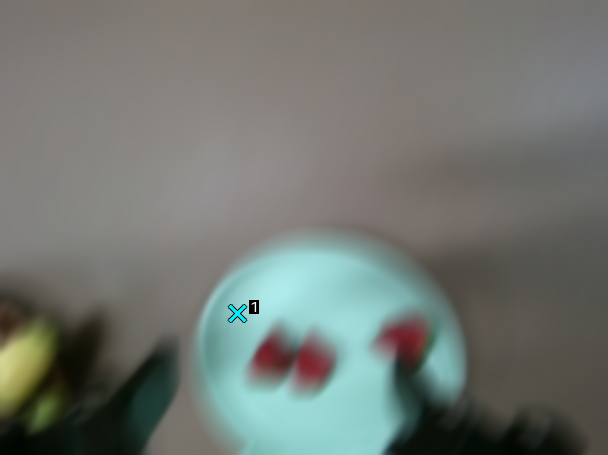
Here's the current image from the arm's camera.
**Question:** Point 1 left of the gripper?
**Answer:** yes

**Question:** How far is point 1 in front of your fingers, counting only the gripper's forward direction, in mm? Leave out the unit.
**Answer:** 135

